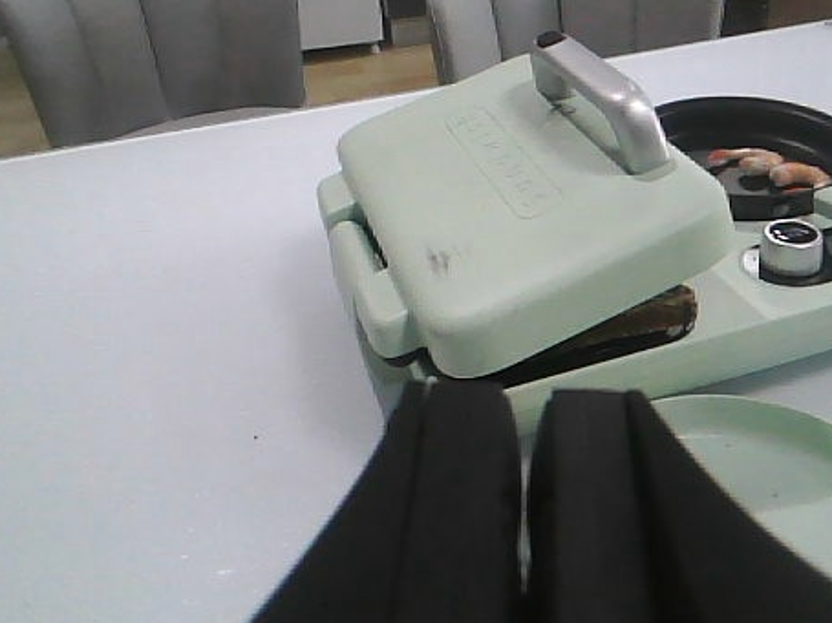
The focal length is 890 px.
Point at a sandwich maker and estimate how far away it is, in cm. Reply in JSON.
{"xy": [529, 236], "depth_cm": 43.9}
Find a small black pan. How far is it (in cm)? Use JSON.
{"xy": [701, 126], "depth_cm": 67.5}
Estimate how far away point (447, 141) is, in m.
0.54
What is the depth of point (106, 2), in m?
1.55
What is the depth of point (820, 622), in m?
0.07
